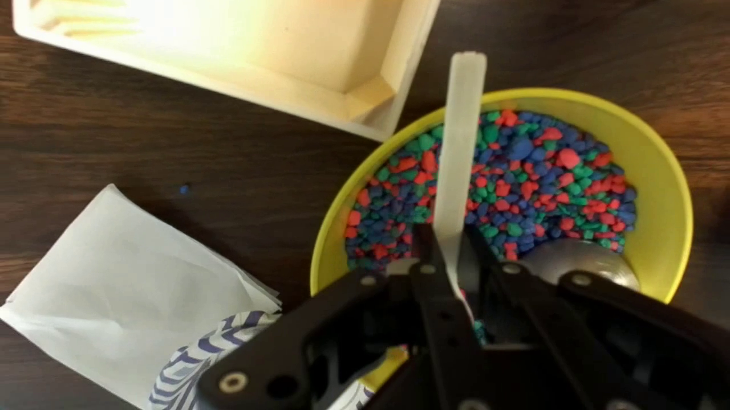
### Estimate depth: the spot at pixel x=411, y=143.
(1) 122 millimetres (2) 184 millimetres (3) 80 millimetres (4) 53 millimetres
(2) 184 millimetres

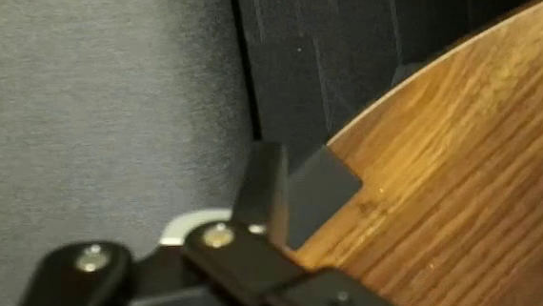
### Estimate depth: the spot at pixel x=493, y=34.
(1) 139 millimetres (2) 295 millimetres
(2) 295 millimetres

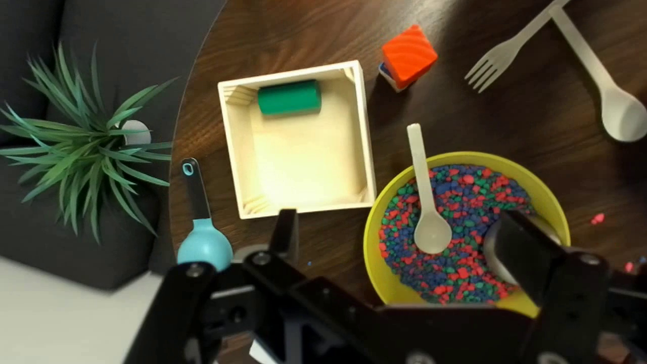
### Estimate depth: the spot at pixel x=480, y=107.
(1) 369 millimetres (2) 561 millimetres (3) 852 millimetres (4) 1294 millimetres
(1) 369 millimetres

